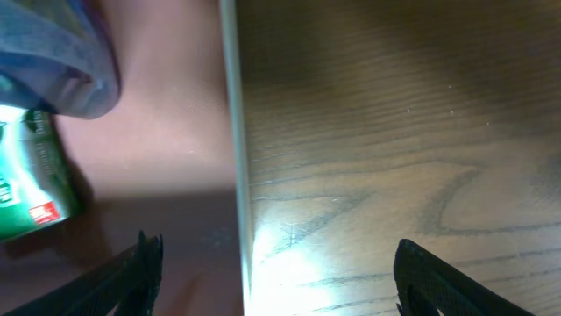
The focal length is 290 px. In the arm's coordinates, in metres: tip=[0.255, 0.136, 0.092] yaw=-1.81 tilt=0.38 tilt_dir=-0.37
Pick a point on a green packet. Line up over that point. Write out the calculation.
Green packet: pixel (39, 202)
Spot straight below the gripper: (270, 199)
Offset right in the image ≈ -0.133 m
Offset up in the image ≈ 0.005 m
Image right, in the arm's axes = (cos(yaw), sin(yaw)) = (cos(-1.81), sin(-1.81)) = (-0.237, -0.972)
Image up, in the arm's axes = (-sin(yaw), cos(yaw)) = (0.972, -0.237)
Move = offset right * image right + offset up * image up = -0.133 * (-0.237, -0.972) + 0.005 * (0.972, -0.237) = (0.036, 0.128) m
New position = tip + move = (0.255, 0.136) + (0.036, 0.128) = (0.291, 0.264) m
Length of the move = sqrt(0.036^2 + 0.128^2) = 0.133 m
Lined up already (within 0.02 m)? 0.133 >= 0.02, so no
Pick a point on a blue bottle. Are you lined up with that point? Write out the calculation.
Blue bottle: pixel (59, 78)
Spot straight below the gripper: (270, 199)
Offset right in the image ≈ -0.100 m
Offset up in the image ≈ 0.068 m
Image right, in the arm's axes = (cos(yaw), sin(yaw)) = (cos(-1.81), sin(-1.81)) = (-0.237, -0.972)
Image up, in the arm's axes = (-sin(yaw), cos(yaw)) = (0.972, -0.237)
Move = offset right * image right + offset up * image up = -0.100 * (-0.237, -0.972) + 0.068 * (0.972, -0.237) = (0.090, 0.081) m
New position = tip + move = (0.255, 0.136) + (0.090, 0.081) = (0.345, 0.217) m
Length of the move = sqrt(0.090^2 + 0.081^2) = 0.121 m
Lined up (within 0.02 m)? 0.121 >= 0.02, so no
